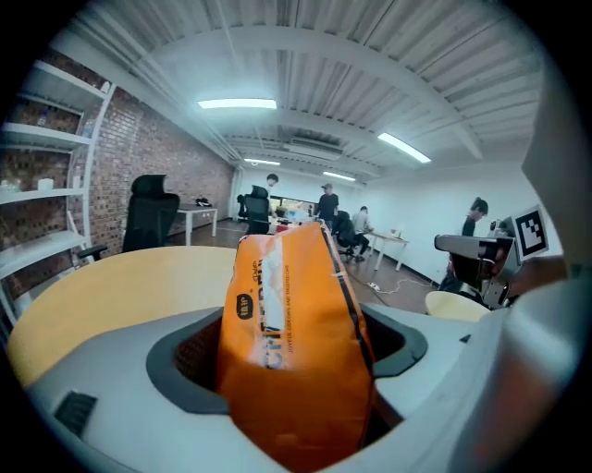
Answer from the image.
Input: Determine whether the spot at (394, 290) is located at a distance greater than 100 centimeters from the camera.
Output: Yes.
Input: For the log: distance between the spot at (395, 279) and the spot at (314, 139), in centimetres?
Output: Around 358 centimeters.
Input: In this photo, does the spot at (314, 139) lie less than 200 centimeters from the point the shot was taken from?
Output: No.
Input: Not the pixel distance, the real one: how far is the spot at (224, 117) from the spot at (393, 283), in centimetres?
Output: Around 463 centimeters.
Input: distance from the spot at (277, 139) to the spot at (394, 290), in centimetres?
Output: Around 430 centimeters.
Input: How much deeper does the spot at (277, 139) sit in the image than the spot at (224, 117), in centimetres?
Output: Around 108 centimeters.
Input: Check which of the spot at (363, 202) and the spot at (395, 279) is farther from the camera.
Output: The spot at (363, 202).
